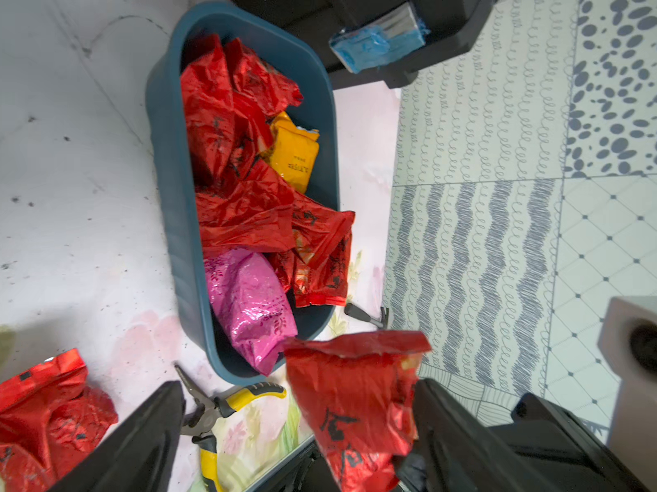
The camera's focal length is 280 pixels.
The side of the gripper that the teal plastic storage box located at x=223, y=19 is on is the left.
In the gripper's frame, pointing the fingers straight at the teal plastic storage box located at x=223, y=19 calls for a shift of 4.6 centimeters left and 12.5 centimeters up.
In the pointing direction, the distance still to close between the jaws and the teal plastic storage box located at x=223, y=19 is 14.7 centimeters.
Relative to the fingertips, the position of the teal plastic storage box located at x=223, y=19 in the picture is higher.
